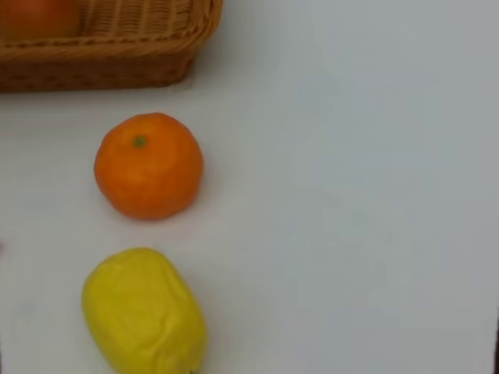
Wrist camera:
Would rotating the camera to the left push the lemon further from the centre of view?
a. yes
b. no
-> b.
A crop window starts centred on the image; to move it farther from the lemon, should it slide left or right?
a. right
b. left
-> a.
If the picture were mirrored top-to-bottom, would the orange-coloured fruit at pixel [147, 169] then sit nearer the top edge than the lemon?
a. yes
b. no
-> b.
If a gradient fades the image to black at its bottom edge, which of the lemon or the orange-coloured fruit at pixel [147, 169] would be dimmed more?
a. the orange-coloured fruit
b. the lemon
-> b.
